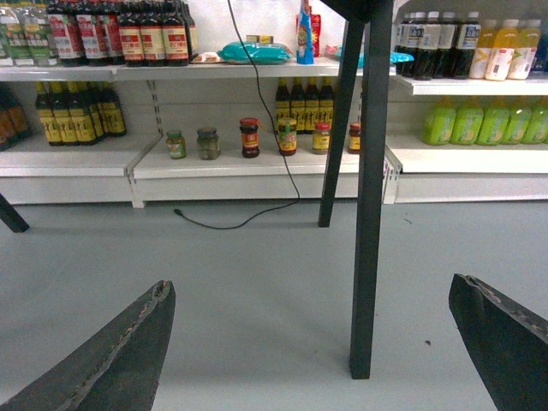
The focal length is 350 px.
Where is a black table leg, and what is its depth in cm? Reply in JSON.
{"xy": [378, 30], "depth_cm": 52.2}
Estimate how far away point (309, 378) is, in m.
0.697
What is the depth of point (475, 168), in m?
1.198
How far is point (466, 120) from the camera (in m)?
1.305
